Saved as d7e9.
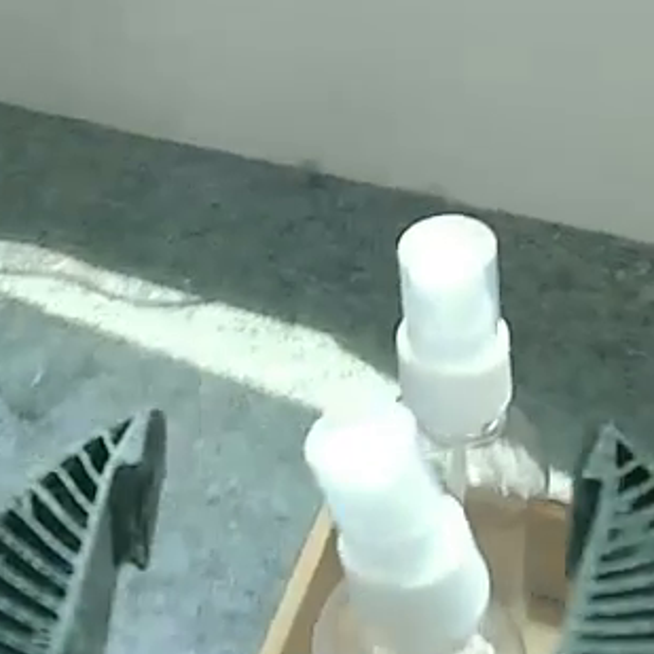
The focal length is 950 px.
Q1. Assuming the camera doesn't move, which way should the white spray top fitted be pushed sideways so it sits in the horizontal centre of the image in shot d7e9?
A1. left

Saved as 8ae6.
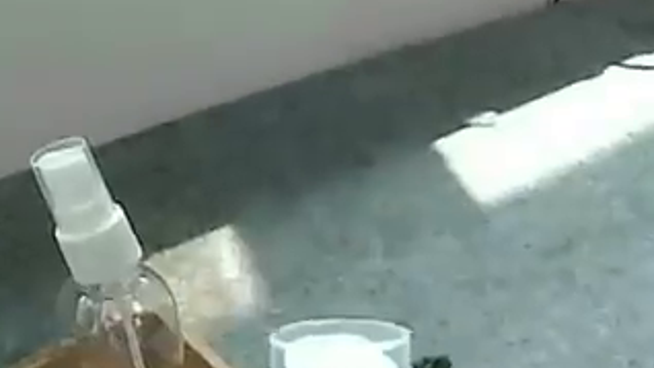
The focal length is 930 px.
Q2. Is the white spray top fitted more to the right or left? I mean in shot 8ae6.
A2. left

